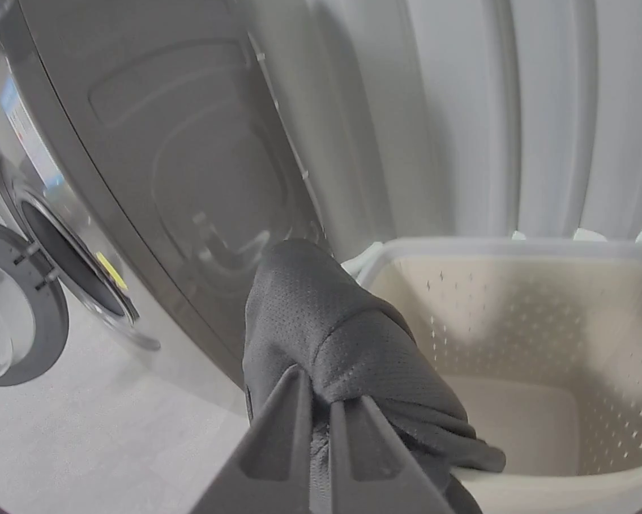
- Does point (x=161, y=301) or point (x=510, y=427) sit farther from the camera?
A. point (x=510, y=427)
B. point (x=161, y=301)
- A
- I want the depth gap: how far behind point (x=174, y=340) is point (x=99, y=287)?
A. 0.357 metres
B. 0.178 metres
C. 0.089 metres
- B
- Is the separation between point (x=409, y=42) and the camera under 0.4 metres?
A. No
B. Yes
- A
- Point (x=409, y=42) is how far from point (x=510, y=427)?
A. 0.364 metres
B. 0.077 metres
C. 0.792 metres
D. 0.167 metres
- C
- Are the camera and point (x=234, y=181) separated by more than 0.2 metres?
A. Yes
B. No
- A
